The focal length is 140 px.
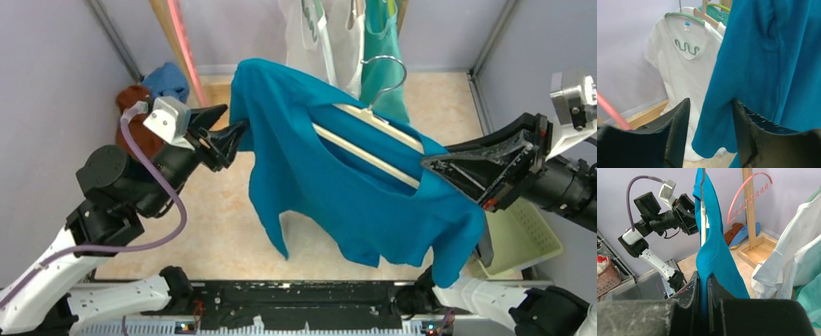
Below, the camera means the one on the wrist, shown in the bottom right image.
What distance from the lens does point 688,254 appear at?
111.0cm

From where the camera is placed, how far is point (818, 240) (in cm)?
34.8

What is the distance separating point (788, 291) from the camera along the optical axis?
1.456 ft

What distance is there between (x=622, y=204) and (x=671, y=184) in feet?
1.66

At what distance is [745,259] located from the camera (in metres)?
0.88

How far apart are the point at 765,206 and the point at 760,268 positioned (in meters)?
0.73

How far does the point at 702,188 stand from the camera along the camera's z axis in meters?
0.15

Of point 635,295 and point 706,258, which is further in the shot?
point 635,295

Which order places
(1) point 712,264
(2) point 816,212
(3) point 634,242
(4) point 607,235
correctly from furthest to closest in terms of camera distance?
(4) point 607,235 > (3) point 634,242 > (2) point 816,212 > (1) point 712,264

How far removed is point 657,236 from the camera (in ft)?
2.99

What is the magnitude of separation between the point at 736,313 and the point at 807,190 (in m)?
0.92

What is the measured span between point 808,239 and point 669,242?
2.651 ft

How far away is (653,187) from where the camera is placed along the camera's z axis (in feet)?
2.45

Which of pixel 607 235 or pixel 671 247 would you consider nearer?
pixel 607 235

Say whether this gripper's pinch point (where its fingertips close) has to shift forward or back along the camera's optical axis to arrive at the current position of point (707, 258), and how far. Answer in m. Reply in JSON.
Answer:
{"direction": "back", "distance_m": 0.021}

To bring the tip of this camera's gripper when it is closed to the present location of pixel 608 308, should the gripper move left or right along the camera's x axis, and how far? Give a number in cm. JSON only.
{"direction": "left", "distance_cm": 2.0}

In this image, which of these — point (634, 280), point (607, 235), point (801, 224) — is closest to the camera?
point (801, 224)

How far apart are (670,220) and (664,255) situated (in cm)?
62.0

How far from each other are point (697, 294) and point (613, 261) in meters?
1.03

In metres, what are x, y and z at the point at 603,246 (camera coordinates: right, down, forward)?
(-0.600, -0.041, 0.768)

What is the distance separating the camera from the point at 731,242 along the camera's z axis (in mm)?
1003

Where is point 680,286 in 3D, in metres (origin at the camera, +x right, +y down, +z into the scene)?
(-0.162, 0.194, 0.791)

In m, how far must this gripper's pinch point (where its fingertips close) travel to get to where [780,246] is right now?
0.31

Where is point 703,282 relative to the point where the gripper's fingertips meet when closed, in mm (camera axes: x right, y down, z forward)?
(-1, 2, -43)

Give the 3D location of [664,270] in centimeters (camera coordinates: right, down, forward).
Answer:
(-22.8, 9.1, 70.6)

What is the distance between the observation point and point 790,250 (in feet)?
1.43

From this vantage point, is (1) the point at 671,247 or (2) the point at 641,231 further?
(1) the point at 671,247
